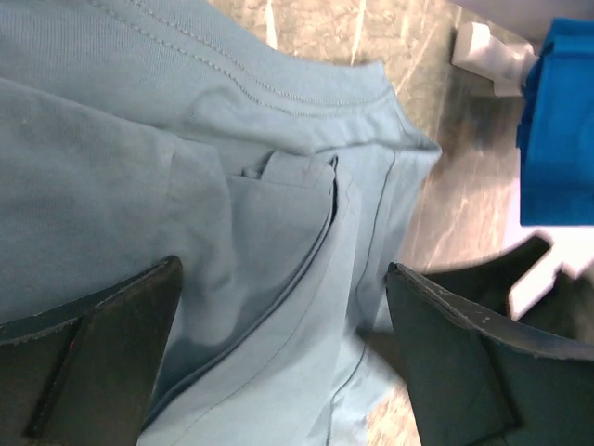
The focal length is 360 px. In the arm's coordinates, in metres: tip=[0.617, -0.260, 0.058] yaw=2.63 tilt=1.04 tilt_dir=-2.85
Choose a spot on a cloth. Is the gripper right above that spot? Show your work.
Cloth: at (161, 135)
Spot straight below the gripper: (229, 252)
Offset right in the picture: about -0.032 m
Offset up in the picture: about 0.053 m
Picture right, in the arm's axes = (cos(yaw), sin(yaw)) = (cos(2.63), sin(2.63)) = (-0.872, 0.490)
Picture up, in the arm's axes = (-sin(yaw), cos(yaw)) = (-0.490, -0.872)
Move = offset right * picture right + offset up * picture up = -0.032 * (-0.872, 0.490) + 0.053 * (-0.490, -0.872) = (0.002, -0.062) m
Goal = tip + move = (0.617, -0.260) + (0.002, -0.062) = (0.619, -0.322) m
Distance to move = sqrt(0.002^2 + (-0.062)^2) = 0.062 m
Lined up (within 0.02 m)? 0.062 >= 0.02, so no
